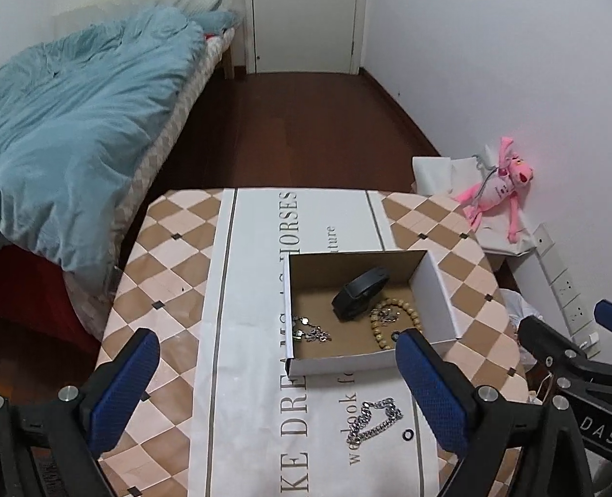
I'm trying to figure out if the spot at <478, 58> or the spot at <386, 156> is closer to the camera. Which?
the spot at <478, 58>
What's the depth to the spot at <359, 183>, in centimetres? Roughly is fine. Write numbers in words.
one hundred twenty-four centimetres
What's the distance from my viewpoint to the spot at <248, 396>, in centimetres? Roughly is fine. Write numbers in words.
twenty-nine centimetres
